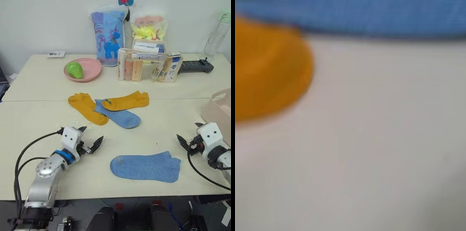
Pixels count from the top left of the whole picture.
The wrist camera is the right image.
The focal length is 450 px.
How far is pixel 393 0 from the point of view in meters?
0.189

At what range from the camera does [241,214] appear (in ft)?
0.380

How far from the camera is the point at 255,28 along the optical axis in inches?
6.42

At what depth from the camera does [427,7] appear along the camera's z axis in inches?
7.32

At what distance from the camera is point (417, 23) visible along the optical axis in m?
0.181

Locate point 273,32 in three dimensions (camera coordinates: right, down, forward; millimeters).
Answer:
(-29, -30, 163)

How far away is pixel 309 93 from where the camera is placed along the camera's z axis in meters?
0.153

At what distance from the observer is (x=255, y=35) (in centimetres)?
15.9

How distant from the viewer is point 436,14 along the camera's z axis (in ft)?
0.600

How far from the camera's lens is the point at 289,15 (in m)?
0.183
